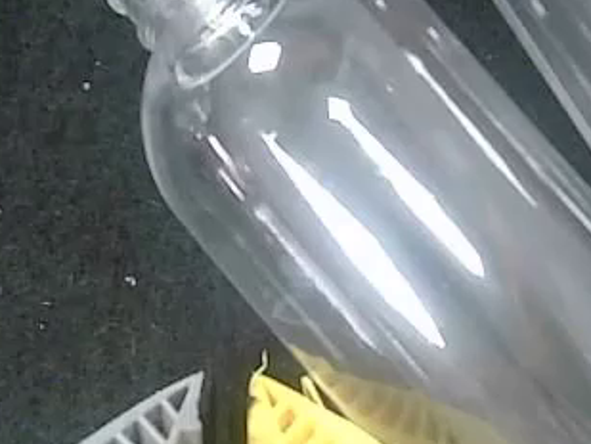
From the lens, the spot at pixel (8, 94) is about 5.5 inches away.
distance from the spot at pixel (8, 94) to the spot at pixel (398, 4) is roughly 2.5 inches
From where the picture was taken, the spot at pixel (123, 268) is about 5.3 inches away.
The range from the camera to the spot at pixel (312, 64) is 5.0 inches.
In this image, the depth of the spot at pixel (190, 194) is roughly 5.3 inches.
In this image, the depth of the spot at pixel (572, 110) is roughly 5.2 inches.
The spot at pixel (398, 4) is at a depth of 5.3 inches.
